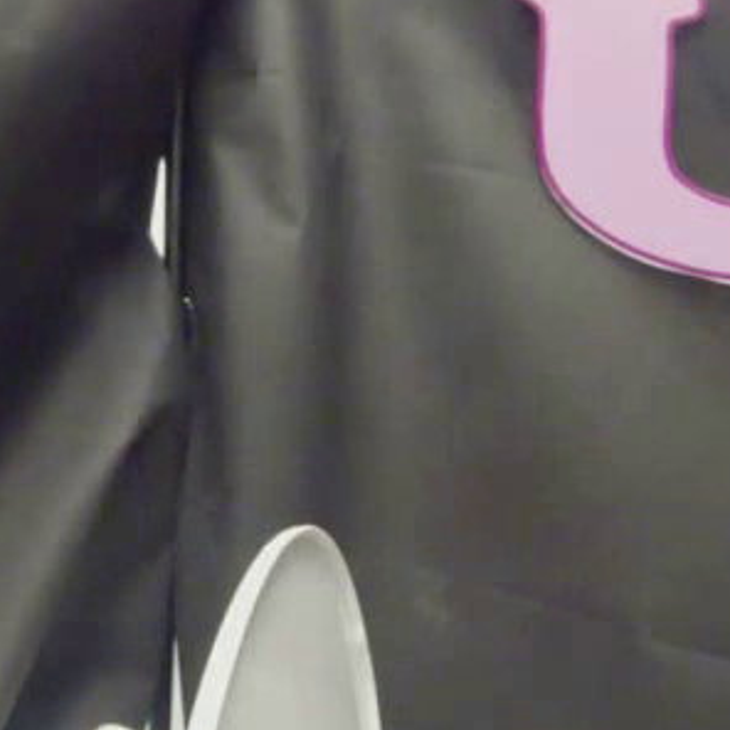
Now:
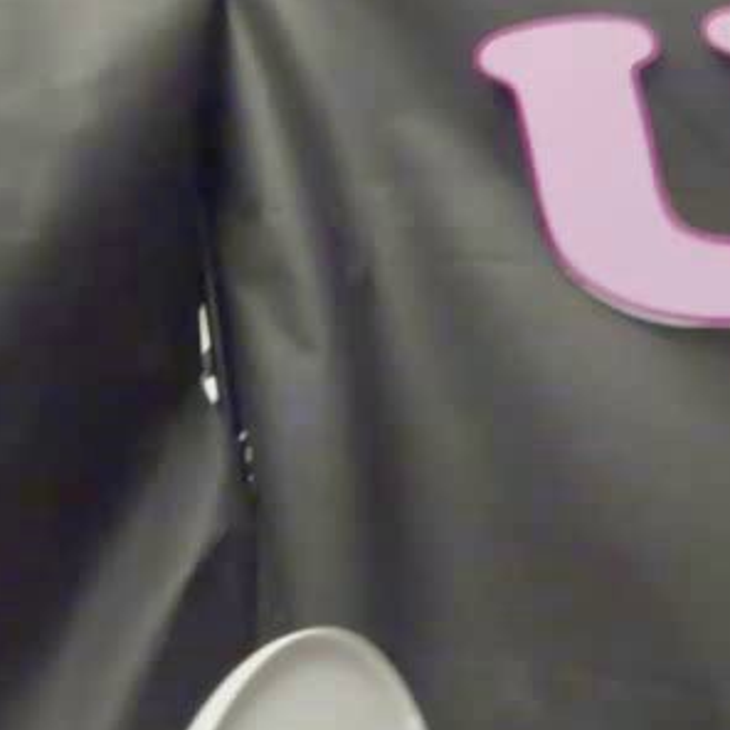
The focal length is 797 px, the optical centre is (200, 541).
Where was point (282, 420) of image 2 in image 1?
[245, 286]
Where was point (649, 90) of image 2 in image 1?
[682, 46]
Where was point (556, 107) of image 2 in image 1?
[580, 39]
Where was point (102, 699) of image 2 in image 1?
[13, 581]
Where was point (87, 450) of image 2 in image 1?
[29, 295]
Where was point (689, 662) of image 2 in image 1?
[606, 593]
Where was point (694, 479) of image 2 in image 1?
[642, 415]
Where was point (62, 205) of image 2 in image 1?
[59, 24]
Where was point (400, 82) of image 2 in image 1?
out of view
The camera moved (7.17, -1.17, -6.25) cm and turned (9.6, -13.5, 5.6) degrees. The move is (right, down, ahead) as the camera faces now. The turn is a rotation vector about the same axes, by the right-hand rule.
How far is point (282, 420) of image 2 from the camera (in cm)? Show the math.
In image 1: (245, 286)
Lens distortion: too large to triangulate
Depth ≈ 59.0 cm
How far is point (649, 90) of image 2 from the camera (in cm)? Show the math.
In image 1: (682, 46)
Lens distortion: too large to triangulate
Depth ≈ 45.1 cm
